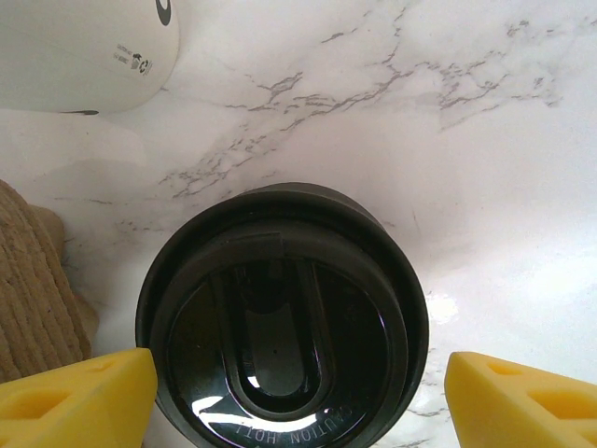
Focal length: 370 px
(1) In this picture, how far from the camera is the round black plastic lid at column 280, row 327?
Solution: The camera is 93 millimeters from the round black plastic lid at column 280, row 327.
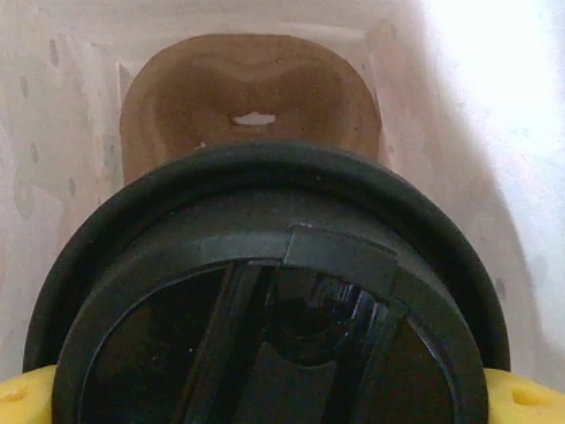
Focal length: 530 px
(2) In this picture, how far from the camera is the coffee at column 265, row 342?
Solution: The camera is 78 millimeters from the coffee at column 265, row 342.
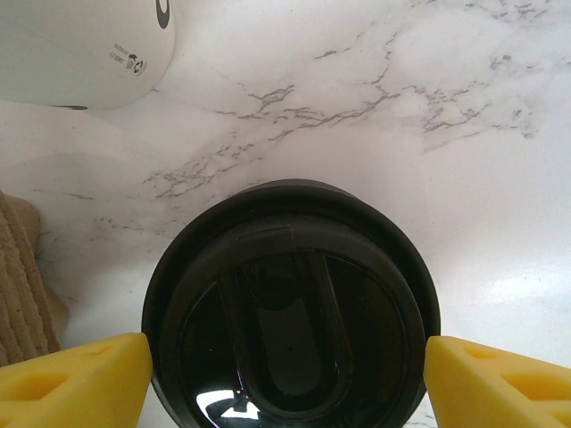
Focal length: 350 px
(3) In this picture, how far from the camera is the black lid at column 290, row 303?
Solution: The camera is 89 millimeters from the black lid at column 290, row 303.
